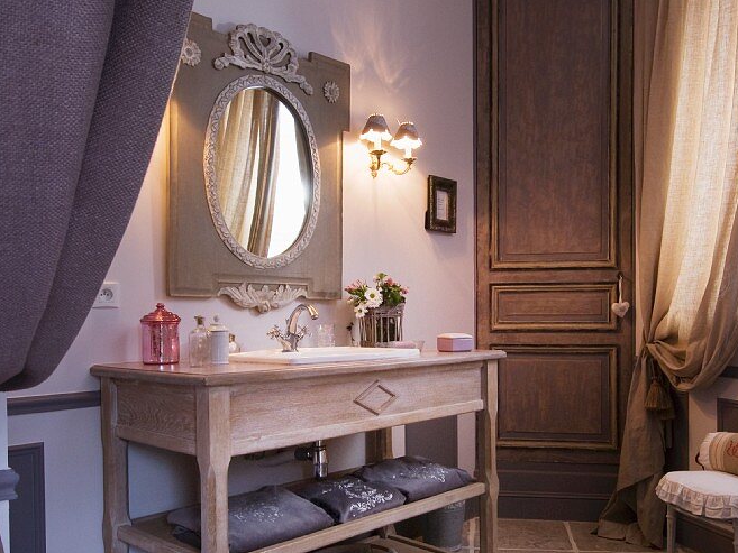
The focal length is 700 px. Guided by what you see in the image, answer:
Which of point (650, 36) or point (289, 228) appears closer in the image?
point (289, 228)

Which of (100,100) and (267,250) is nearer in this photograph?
(100,100)

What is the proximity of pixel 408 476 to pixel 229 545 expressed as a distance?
2.70 ft

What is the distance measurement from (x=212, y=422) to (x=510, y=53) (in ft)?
8.91

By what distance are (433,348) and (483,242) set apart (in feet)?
2.35

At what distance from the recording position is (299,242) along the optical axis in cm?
285

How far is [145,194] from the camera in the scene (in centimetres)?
245

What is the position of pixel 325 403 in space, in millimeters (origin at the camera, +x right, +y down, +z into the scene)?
(-129, 385, 2098)

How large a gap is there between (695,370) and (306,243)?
1765mm

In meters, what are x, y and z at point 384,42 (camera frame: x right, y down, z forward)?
(0.08, -1.08, 3.33)

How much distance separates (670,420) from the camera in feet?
10.4

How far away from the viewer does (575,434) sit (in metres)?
3.51

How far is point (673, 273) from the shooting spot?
3081mm

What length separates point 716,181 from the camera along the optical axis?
2.89 metres

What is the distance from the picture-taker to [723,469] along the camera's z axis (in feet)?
8.08

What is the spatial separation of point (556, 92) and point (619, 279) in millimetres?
1030

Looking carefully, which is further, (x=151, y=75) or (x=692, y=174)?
(x=692, y=174)

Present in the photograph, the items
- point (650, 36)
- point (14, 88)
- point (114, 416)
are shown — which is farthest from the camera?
point (650, 36)

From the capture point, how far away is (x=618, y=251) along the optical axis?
138 inches

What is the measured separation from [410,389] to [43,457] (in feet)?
3.85

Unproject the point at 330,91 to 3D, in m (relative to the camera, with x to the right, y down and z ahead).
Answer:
(-0.15, -0.76, 3.00)

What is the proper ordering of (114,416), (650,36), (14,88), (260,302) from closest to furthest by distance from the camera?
(14,88)
(114,416)
(260,302)
(650,36)

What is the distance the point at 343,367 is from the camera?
212 centimetres
